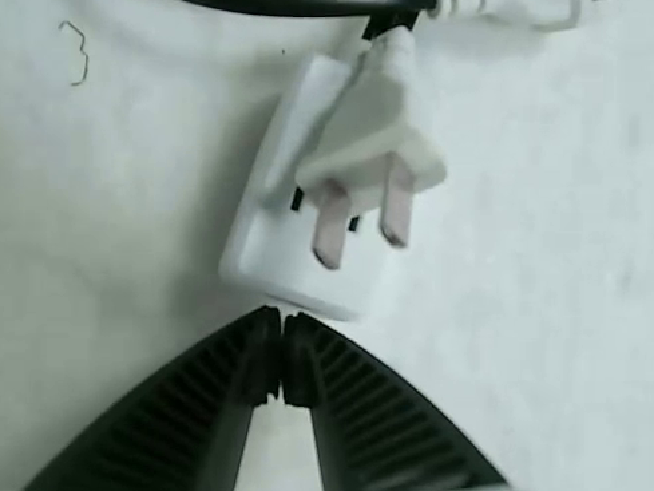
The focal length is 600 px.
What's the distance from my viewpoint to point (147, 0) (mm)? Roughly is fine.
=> around 138 mm
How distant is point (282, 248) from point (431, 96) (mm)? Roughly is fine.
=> around 56 mm
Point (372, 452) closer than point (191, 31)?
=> yes
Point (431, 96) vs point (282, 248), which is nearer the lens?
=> point (282, 248)
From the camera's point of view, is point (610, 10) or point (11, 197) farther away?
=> point (610, 10)
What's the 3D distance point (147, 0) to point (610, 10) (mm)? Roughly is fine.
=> around 115 mm
